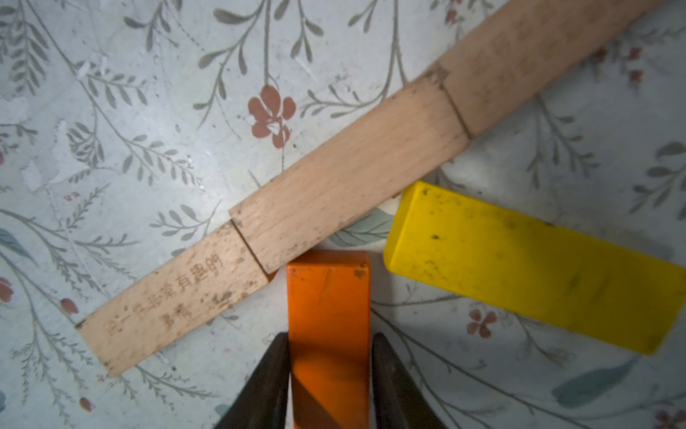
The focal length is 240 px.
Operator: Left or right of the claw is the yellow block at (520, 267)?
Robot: It's right for the yellow block at (520, 267).
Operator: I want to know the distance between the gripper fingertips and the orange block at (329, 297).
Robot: Looks like 0.03 m.
